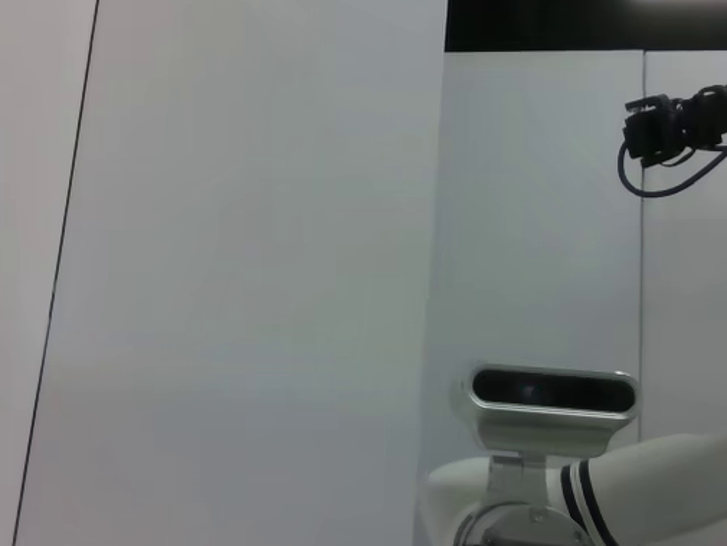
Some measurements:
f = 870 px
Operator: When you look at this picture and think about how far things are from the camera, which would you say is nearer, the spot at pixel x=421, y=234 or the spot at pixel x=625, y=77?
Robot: spot at pixel x=421, y=234
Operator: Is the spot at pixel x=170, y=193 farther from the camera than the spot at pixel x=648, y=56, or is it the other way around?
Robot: spot at pixel x=648, y=56
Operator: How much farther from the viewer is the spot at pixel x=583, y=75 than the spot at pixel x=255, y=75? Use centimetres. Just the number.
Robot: 60
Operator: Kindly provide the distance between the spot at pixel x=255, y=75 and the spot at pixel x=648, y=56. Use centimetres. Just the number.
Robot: 84
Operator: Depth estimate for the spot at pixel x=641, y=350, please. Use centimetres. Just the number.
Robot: 137
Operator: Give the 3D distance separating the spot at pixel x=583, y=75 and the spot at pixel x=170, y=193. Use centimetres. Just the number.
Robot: 90
